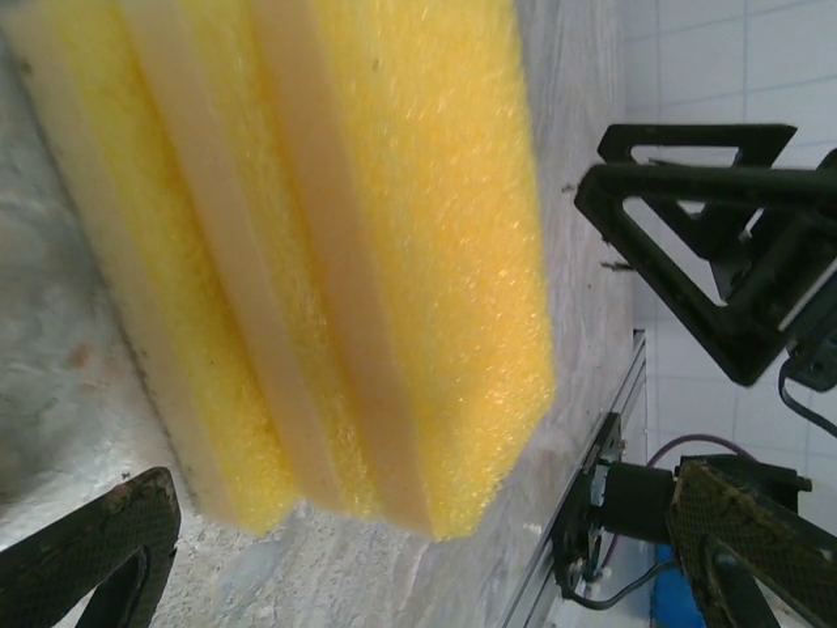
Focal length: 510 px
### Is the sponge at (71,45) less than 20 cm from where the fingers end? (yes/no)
yes

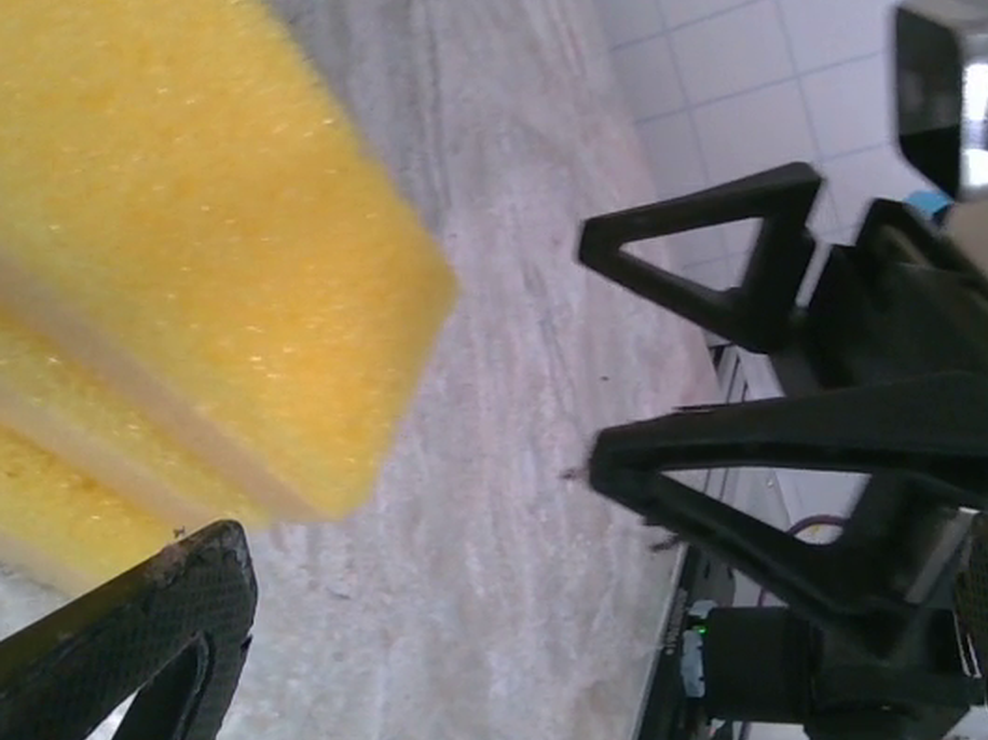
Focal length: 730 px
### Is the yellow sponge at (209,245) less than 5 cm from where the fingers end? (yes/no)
no

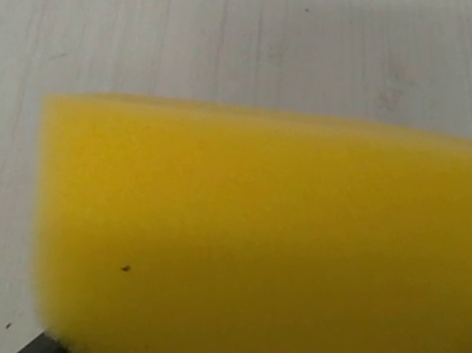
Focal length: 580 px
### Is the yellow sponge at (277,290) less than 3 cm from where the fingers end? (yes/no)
yes

